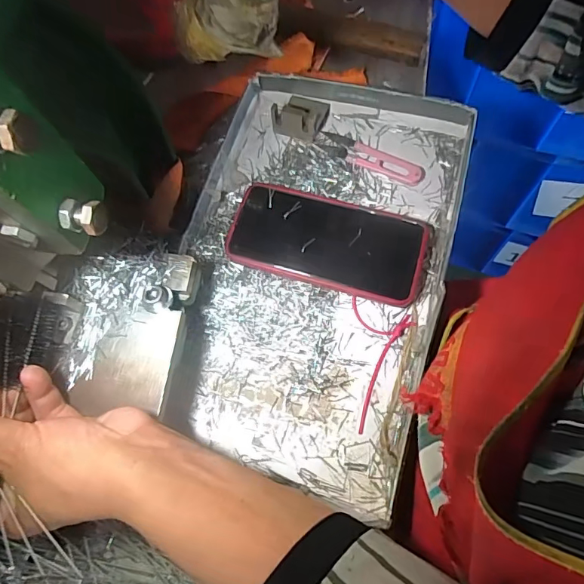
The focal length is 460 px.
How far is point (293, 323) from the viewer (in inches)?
14.68

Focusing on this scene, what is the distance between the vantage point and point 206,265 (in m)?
0.381

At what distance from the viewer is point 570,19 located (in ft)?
0.898

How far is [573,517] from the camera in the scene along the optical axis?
169 millimetres

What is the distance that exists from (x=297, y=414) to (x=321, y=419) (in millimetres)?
18

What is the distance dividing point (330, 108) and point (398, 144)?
0.244 feet

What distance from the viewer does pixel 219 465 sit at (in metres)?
0.258

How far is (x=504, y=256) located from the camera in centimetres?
99.1

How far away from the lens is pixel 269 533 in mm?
234

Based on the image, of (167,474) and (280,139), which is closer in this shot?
(167,474)

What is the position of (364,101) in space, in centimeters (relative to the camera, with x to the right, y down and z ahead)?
(6.8, -17.9, 42.7)

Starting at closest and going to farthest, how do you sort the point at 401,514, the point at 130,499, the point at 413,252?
the point at 130,499
the point at 401,514
the point at 413,252

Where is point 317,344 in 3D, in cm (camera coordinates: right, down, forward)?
(2.0, 4.2, 36.8)

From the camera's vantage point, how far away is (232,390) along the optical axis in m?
0.358

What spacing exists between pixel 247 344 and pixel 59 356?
136mm

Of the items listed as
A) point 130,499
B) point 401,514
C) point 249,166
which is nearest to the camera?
point 130,499

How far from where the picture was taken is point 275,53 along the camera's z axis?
32.5cm

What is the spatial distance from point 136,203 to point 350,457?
24.4 centimetres

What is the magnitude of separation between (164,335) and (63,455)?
9.9 centimetres

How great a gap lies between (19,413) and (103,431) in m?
0.070

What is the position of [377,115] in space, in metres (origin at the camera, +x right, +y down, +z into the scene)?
(0.082, -0.168, 0.434)

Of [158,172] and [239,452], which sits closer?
[239,452]

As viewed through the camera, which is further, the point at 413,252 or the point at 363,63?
the point at 363,63
